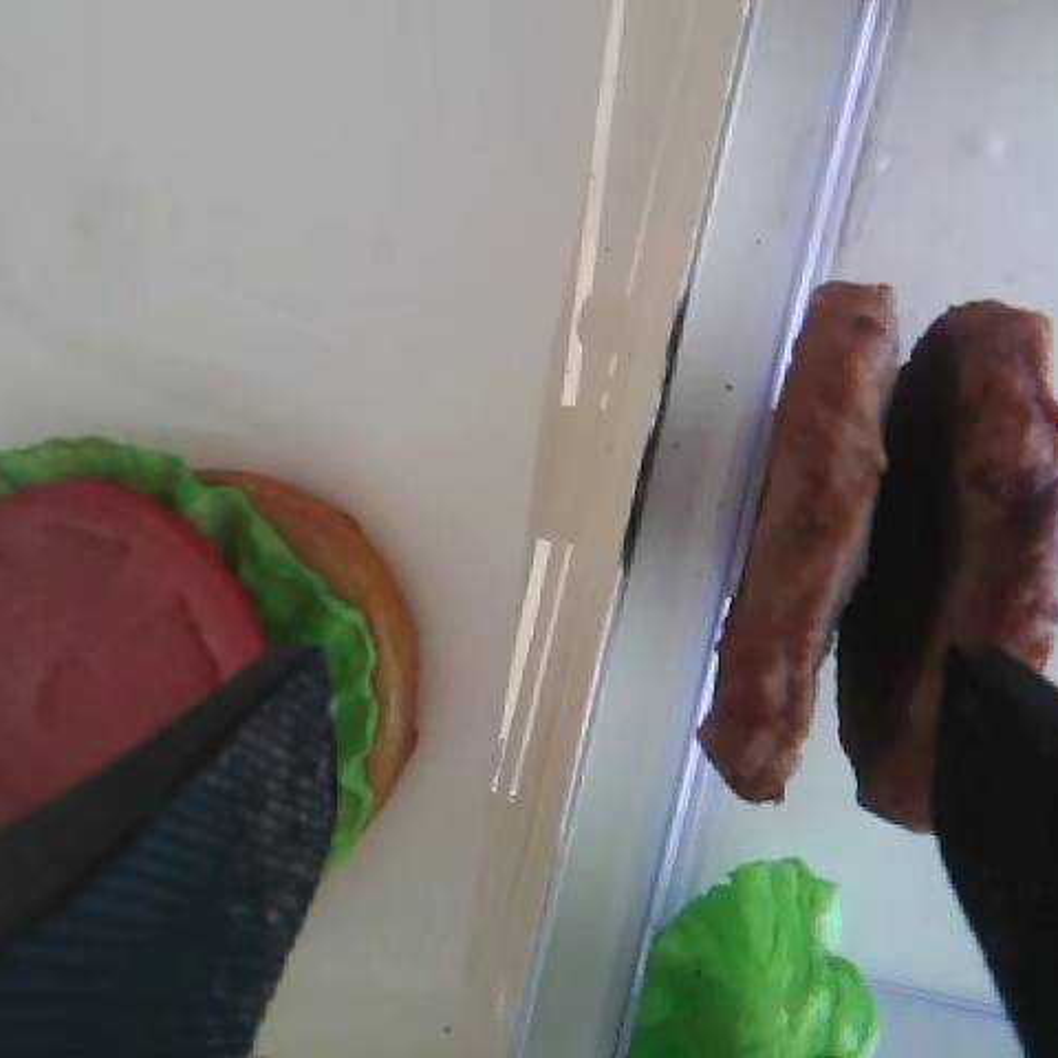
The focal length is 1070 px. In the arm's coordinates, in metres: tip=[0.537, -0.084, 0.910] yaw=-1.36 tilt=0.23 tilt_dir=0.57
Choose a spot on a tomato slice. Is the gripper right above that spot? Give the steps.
Tomato slice: at (84, 616)
Where the gripper would land: (675, 519)
Gap right in the image ≈ -0.118 m
Gap up in the image ≈ -0.016 m
Image right, in the arm's axes = (cos(yaw), sin(yaw)) = (cos(-1.36), sin(-1.36)) = (0.209, -0.978)
Image up, in the arm's axes = (-sin(yaw), cos(yaw)) = (0.978, 0.209)
Move = gap right × image right + gap up × image up = -0.118 × (0.209, -0.978) + (-0.016) × (0.978, 0.209) = (-0.040, 0.112) m
New position = tip + move = (0.537, -0.084) + (-0.040, 0.112) = (0.497, 0.028) m
Distance to move = √((-0.040)² + 0.112²) = 0.119 m
Lined up (within 0.02 m)? 0.119 ≥ 0.02, so no
